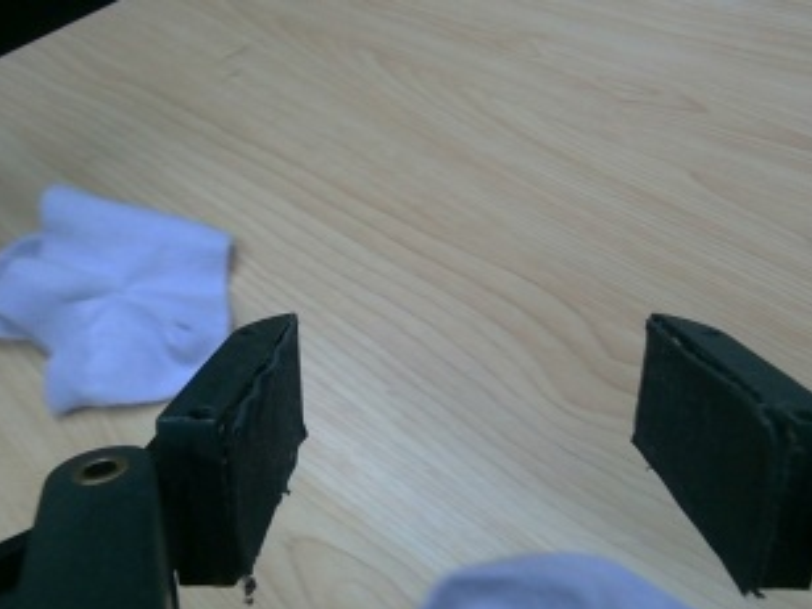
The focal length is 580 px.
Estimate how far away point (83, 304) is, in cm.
23.0
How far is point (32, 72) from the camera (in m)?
0.378
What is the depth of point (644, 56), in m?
0.323
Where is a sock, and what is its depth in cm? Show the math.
Position in the image: (106, 288)
Opposite edges: (45, 375), (176, 216)
Size in the image = sqrt((176 - 45)^2 + (375 - 216)^2) = 206 px
Actual size: about 8.2 cm
Depth = focal length * actual size / size in the image = 580 * 8.2 / 206 = 23.1 cm
